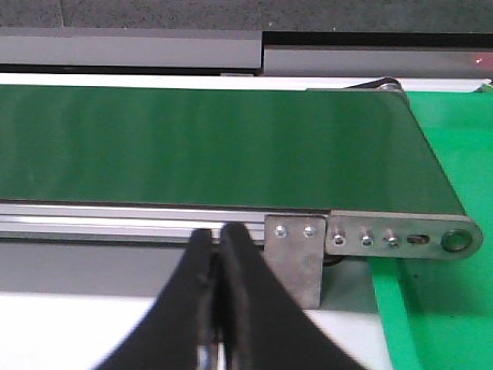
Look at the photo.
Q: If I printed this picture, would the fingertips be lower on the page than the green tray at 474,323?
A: No.
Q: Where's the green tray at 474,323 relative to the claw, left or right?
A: The green tray at 474,323? right.
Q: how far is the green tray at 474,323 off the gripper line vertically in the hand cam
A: Nudge it 146 millimetres down.
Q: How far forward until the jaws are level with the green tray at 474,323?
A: The green tray at 474,323 is 151 millimetres ahead.
